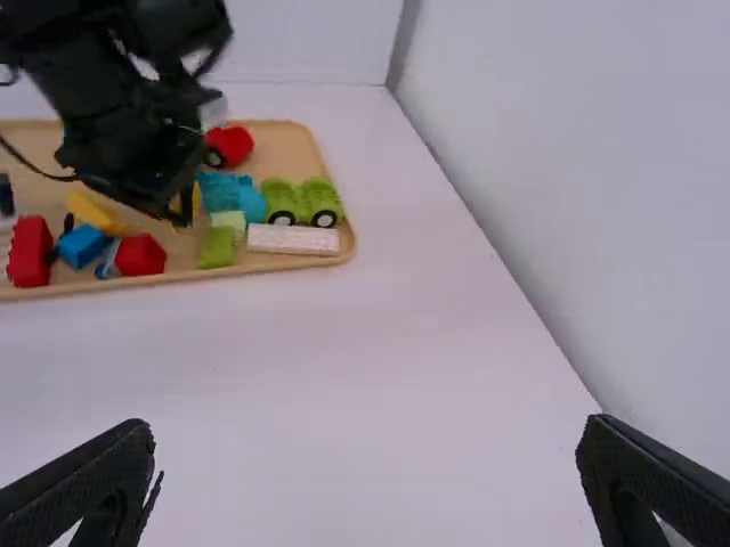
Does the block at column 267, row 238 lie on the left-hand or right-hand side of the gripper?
left

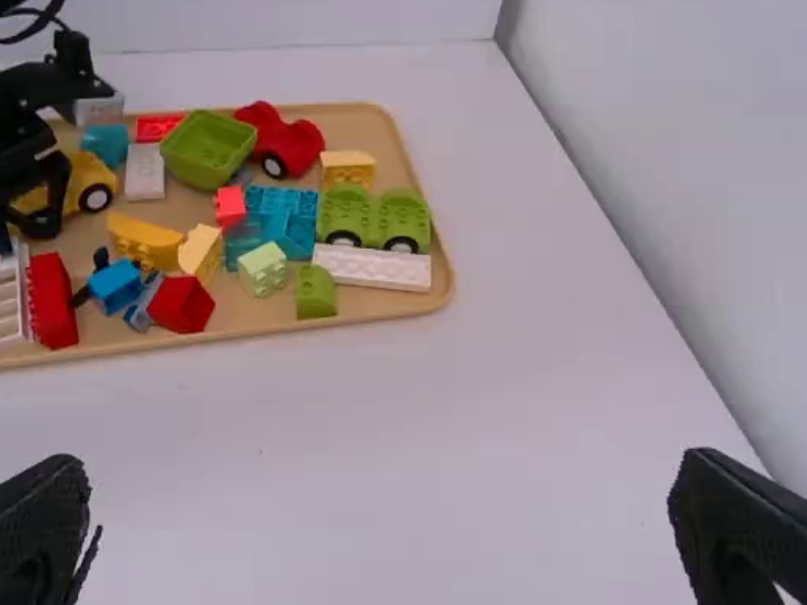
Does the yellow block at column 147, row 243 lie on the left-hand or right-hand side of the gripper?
left

